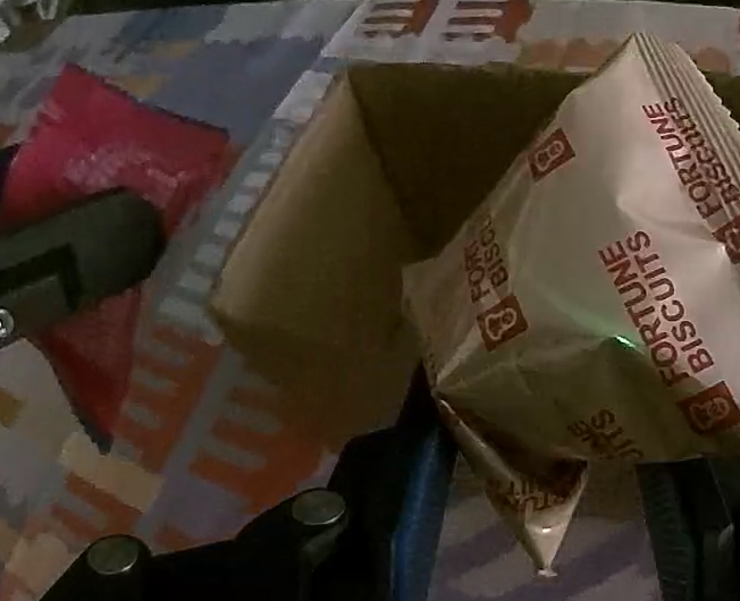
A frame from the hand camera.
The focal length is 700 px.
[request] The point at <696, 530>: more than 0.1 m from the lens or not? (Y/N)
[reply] N
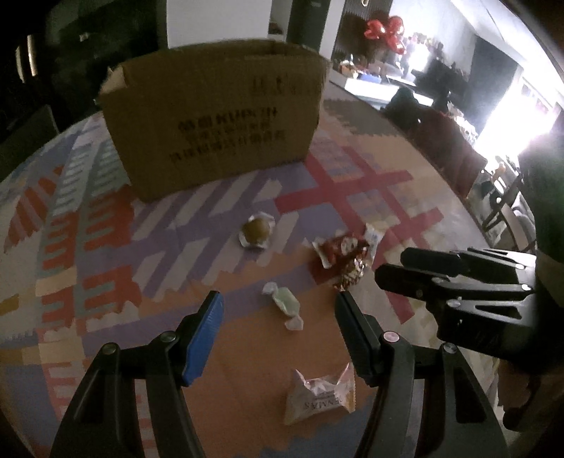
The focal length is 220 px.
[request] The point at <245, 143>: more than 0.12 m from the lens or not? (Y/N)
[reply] Y
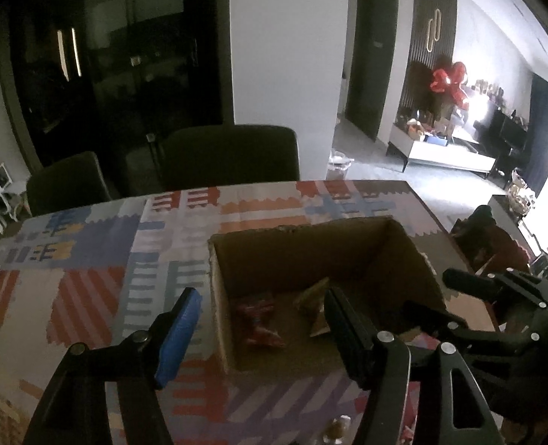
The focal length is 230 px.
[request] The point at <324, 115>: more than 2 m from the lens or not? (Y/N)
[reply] N
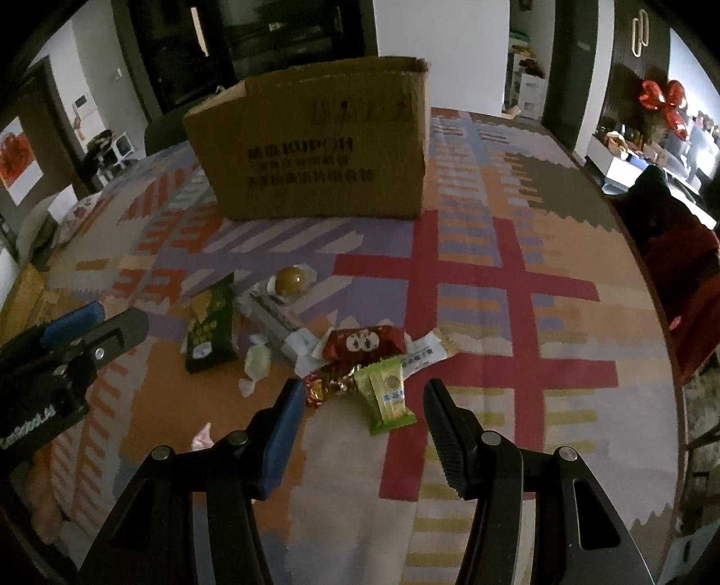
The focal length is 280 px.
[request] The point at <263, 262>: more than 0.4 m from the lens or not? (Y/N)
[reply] N
